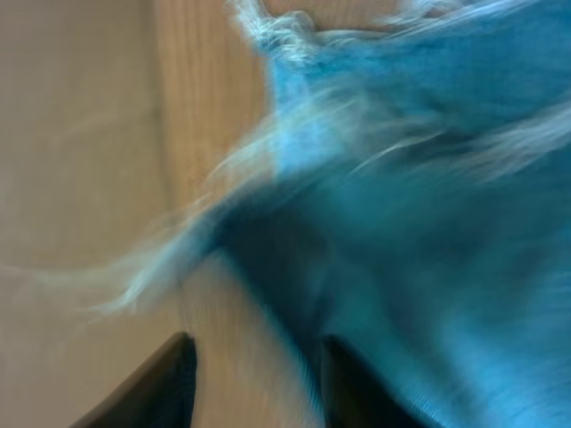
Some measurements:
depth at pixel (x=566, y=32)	3.4 in
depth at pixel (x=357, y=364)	3.0 in
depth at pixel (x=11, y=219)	7.3 in
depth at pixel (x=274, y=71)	5.8 in
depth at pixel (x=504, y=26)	3.7 in
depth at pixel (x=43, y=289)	8.8 in
